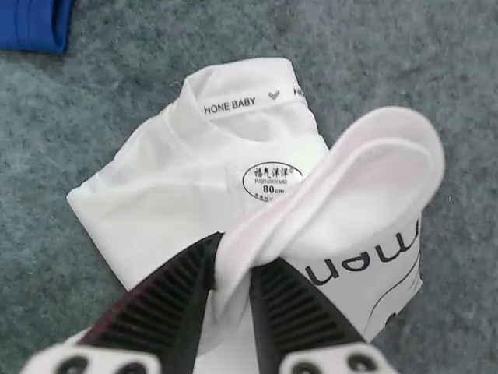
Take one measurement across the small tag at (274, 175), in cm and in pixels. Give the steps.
True size ~ 2.6 cm
Edge pixels: (246, 191), (292, 166)
Size in the image = sqrt((292 - 246)**2 + (191 - 166)**2) = 52 px
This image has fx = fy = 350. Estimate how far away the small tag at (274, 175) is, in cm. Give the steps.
Distance from the camera = focal length * true size / size in the image = 350 * 2.6 / 52 = 17.5 cm
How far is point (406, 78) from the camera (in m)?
0.199
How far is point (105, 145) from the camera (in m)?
0.189
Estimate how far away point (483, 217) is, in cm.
21.5
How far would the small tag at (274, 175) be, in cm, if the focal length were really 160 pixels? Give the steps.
Distance from the camera = focal length * true size / size in the image = 160 * 2.6 / 52 = 8.0 cm
